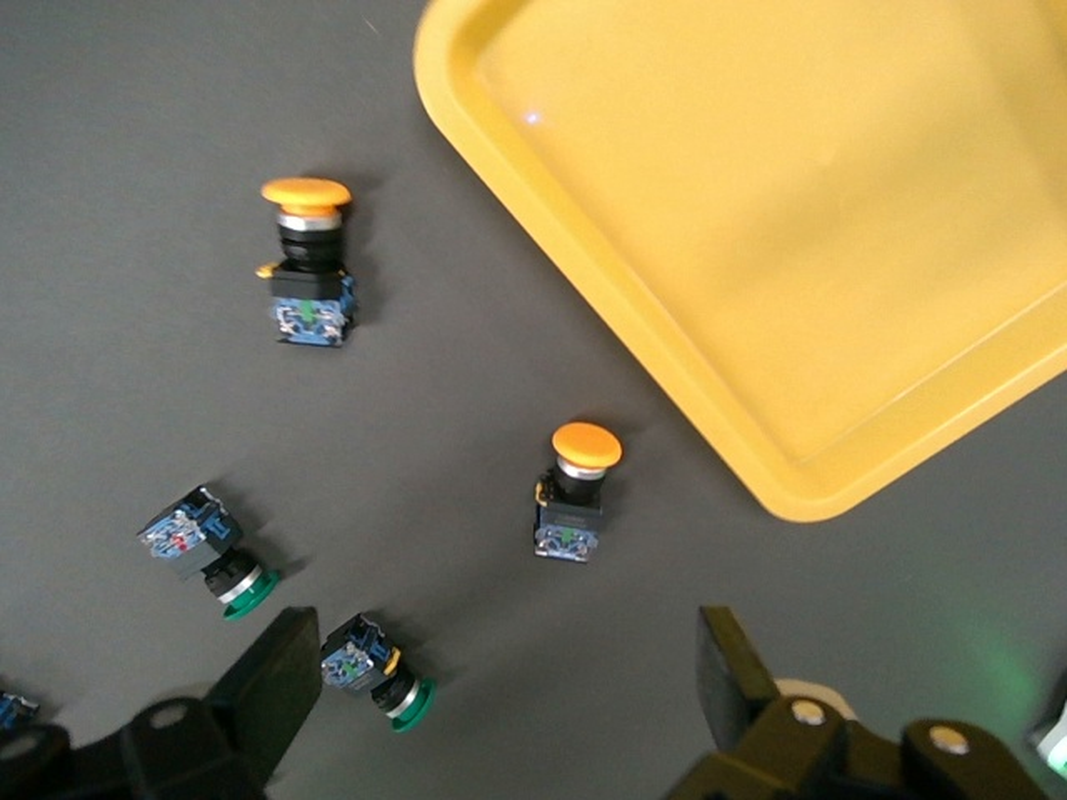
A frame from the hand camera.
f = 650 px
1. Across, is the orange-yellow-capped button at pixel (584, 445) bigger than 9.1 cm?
no
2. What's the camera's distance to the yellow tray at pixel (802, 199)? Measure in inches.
Maybe 12.8 in.
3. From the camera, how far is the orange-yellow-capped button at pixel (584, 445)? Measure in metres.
About 0.356 m from the camera.
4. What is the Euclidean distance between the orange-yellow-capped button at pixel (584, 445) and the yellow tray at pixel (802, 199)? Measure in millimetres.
Approximately 170 mm.
